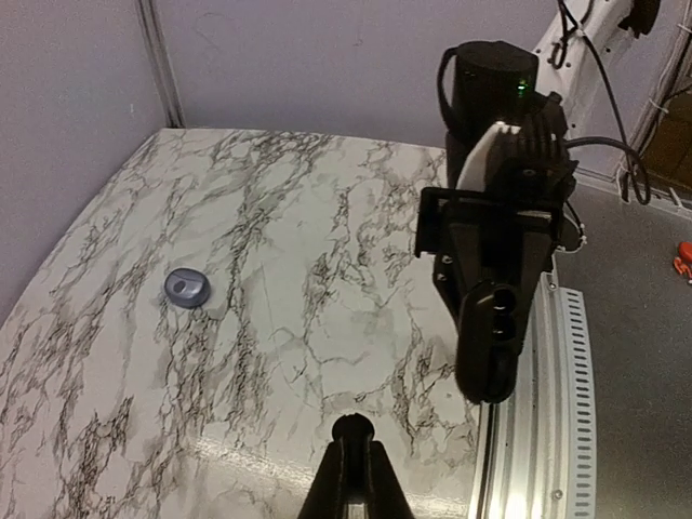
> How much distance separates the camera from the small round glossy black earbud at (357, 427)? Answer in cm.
9.6 centimetres
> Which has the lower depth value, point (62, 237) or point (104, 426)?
point (104, 426)
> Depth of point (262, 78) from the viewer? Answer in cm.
66.7 centimetres
